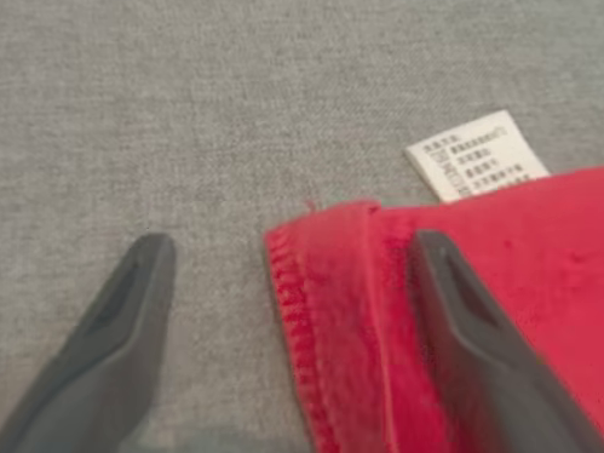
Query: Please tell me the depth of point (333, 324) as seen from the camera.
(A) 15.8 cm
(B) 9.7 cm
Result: (B) 9.7 cm
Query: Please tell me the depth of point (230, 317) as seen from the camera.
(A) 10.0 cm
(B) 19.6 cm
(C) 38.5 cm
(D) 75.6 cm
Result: (A) 10.0 cm
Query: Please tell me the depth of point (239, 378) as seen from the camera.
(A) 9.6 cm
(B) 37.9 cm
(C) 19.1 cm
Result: (A) 9.6 cm
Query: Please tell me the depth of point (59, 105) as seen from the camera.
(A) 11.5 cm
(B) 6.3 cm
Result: (A) 11.5 cm
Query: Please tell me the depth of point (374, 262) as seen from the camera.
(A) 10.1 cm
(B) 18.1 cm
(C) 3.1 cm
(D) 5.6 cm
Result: (A) 10.1 cm
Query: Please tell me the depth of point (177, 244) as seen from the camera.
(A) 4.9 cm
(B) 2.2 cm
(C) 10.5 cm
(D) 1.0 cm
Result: (C) 10.5 cm
